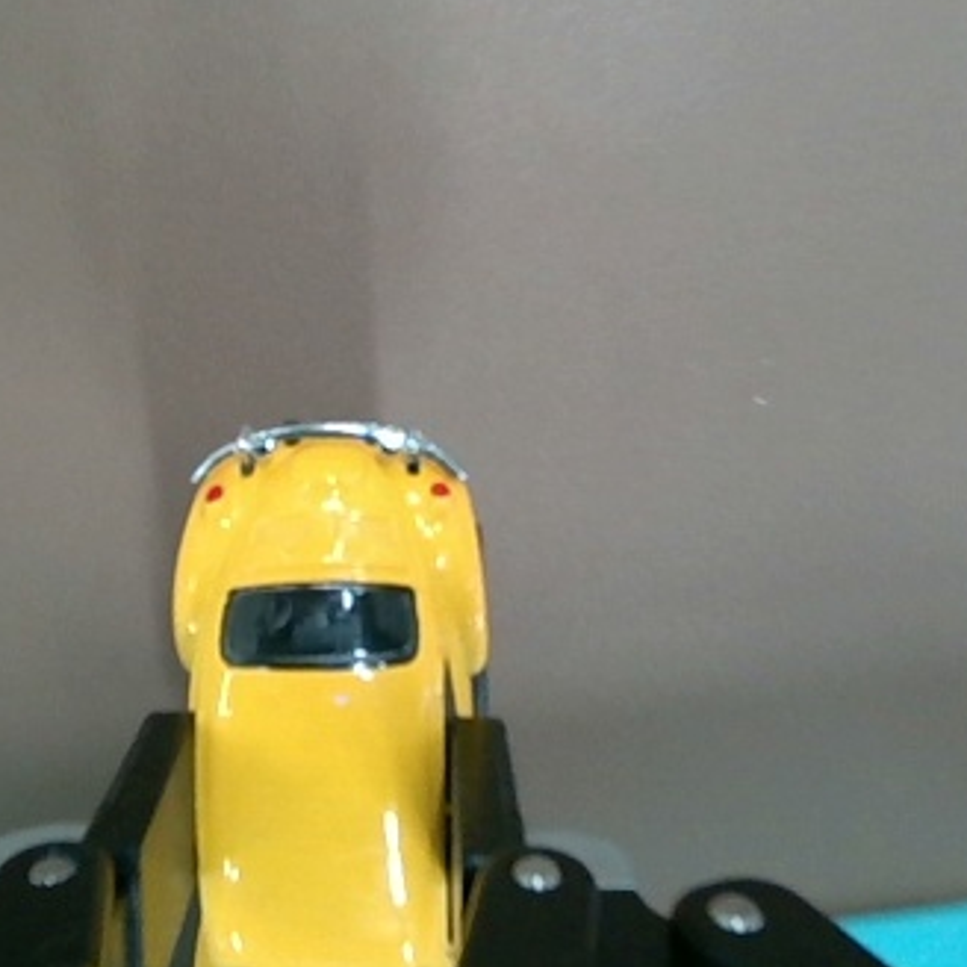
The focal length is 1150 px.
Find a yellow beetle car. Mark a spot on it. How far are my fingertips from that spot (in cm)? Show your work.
Where the fingertips would meet: at (329, 785), depth ≈ 16.4 cm
Yellow beetle car: at (328, 570), depth ≈ 15.3 cm
Ahead = object depth - fingertip depth = 15.3 - 16.4 = -1.1 cm
Right of the fingertips ≈ 0.1 cm
Down from the fingertips ≈ -3.3 cm
Distance = sqrt(ahead^2 + right^2 + down^2) = sqrt((-1.1)^2 + 0.1^2 + (-3.3)^2) = 3.5 cm
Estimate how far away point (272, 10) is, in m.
0.232
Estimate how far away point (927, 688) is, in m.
0.250
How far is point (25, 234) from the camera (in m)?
0.236
